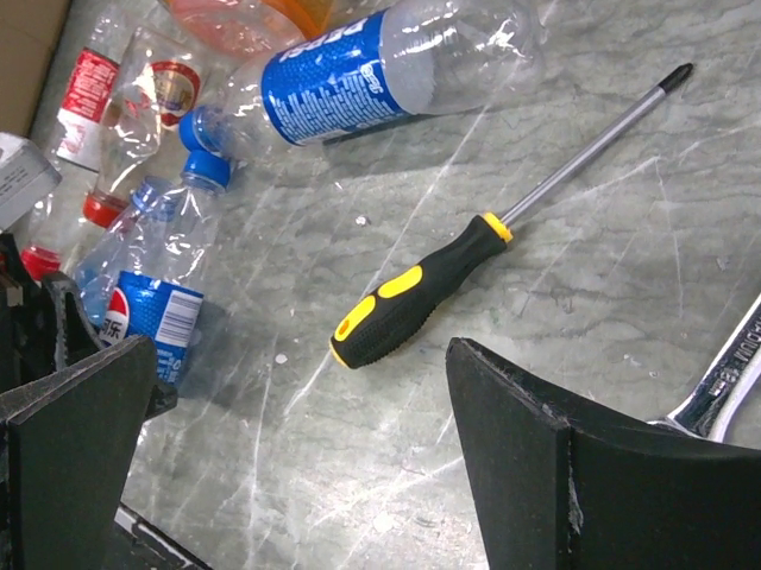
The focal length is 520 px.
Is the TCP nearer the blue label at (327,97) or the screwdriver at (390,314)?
screwdriver
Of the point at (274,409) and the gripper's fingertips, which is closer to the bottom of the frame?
the point at (274,409)
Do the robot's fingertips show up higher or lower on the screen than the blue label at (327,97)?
lower
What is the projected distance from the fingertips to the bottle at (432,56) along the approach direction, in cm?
15.0
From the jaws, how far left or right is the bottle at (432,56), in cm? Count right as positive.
5.6
